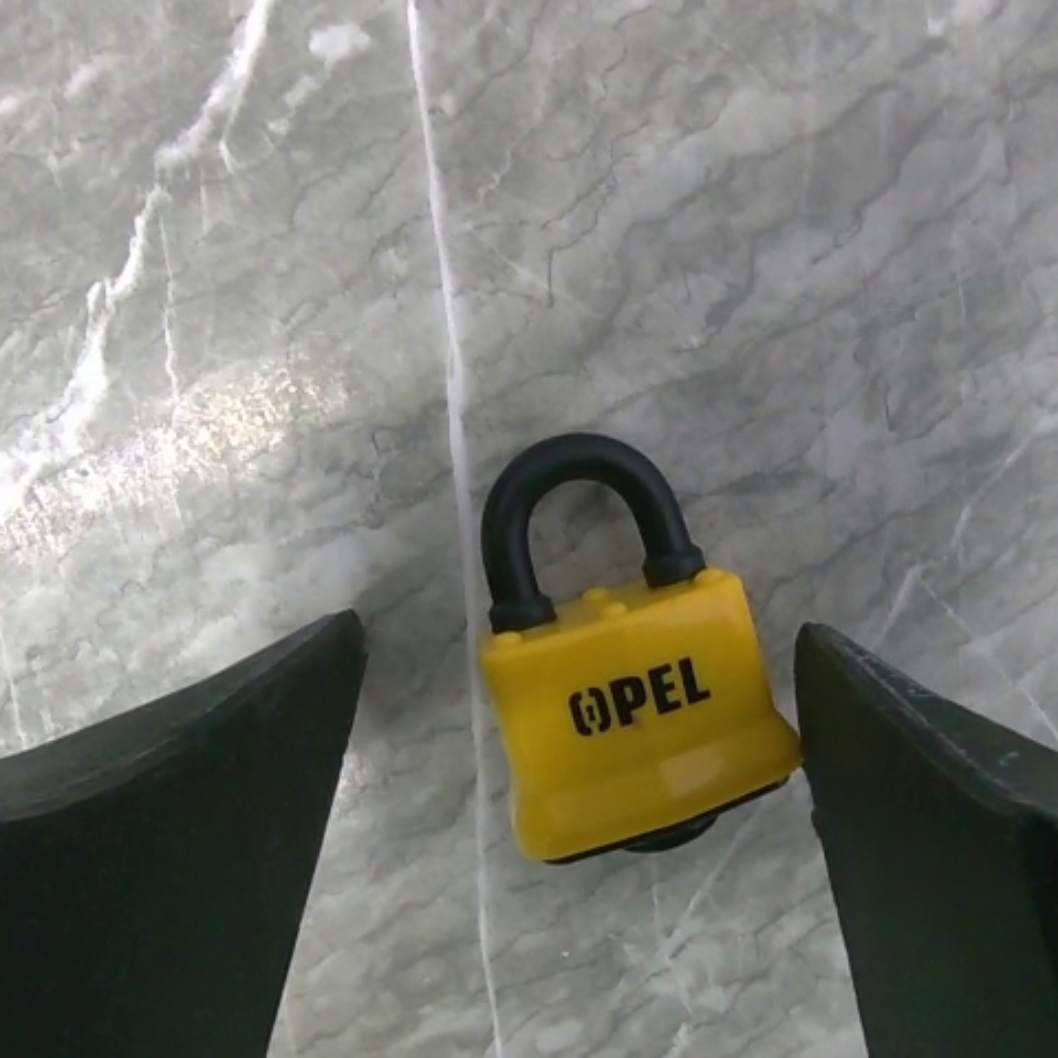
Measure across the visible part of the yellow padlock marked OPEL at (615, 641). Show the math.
Actual size: about 4.3 cm
Opposite edges: (483, 667), (751, 615)
Apparent size = sqrt((751 - 483)^2 + (667 - 615)^2) = 273 px
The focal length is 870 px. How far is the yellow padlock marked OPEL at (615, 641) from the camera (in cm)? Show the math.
Distance = focal length * actual size / apparent size = 870 * 4.3 / 273 = 13.7 cm
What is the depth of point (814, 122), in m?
0.145
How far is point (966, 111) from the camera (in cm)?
14.8
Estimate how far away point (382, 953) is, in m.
0.167
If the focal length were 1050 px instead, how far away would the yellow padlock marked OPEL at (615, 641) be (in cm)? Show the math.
Distance = focal length * actual size / apparent size = 1050 * 4.3 / 273 = 16.5 cm
